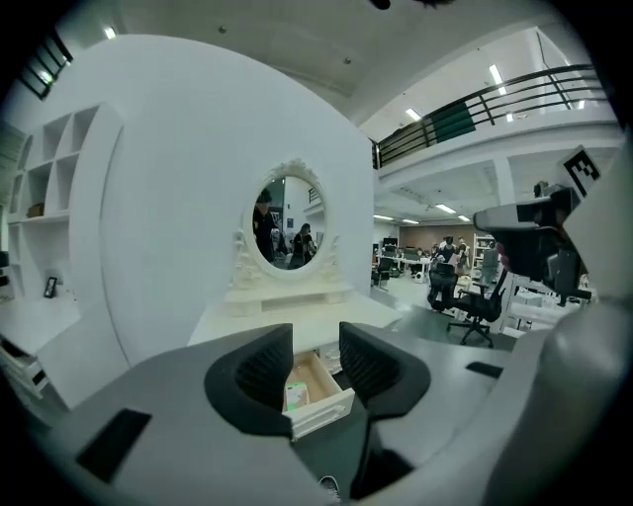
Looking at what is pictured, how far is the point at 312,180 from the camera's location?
2.936 feet

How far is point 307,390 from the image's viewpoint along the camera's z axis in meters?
0.542

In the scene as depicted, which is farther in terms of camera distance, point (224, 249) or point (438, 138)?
point (438, 138)

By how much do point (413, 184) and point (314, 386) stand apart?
4.241 meters

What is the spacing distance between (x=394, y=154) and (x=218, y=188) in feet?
13.444

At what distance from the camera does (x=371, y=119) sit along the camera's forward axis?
14.333ft

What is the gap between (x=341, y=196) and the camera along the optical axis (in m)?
1.040

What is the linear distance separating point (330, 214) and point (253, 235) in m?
0.513

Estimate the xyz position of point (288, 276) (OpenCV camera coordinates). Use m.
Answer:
(-0.171, 0.148, 0.890)

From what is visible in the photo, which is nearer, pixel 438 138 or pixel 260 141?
pixel 260 141

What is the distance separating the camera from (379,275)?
4486 mm

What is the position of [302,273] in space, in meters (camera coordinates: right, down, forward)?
(-0.091, 0.135, 0.932)

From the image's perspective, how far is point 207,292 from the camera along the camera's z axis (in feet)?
2.382

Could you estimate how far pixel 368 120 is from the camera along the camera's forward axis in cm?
446.0

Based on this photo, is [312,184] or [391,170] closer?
[312,184]

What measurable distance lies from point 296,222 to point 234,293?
0.557 metres

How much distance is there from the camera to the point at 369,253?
48.34 inches

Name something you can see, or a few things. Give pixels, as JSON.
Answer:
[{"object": "drawer", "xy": [319, 395]}, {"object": "oval mirror", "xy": [288, 222]}]
